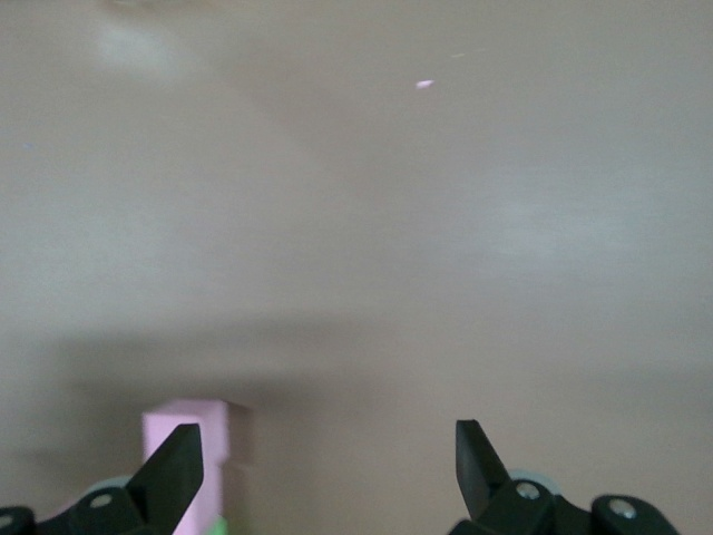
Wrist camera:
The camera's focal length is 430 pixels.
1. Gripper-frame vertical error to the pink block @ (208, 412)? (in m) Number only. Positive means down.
0.121
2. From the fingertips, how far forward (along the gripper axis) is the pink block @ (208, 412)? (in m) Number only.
0.270
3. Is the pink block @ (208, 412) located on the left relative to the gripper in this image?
Yes.
